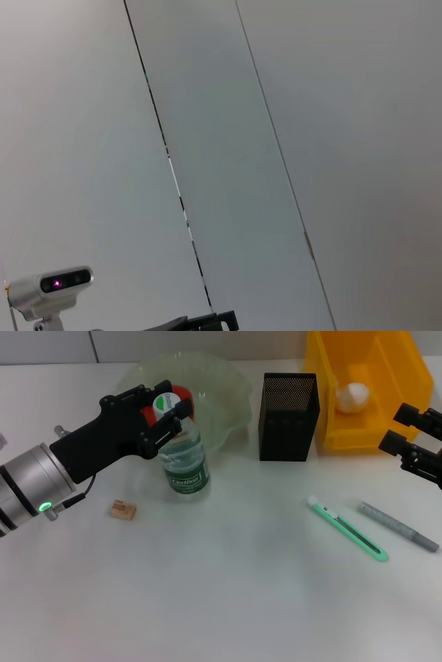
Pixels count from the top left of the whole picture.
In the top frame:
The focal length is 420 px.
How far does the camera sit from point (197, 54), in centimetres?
85.7 cm.
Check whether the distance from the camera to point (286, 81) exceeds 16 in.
Yes.
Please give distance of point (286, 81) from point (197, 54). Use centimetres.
26.3 cm.
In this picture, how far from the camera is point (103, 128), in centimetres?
97.4 cm.
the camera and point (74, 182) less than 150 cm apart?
Yes.
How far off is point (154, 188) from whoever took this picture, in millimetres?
1004 mm.
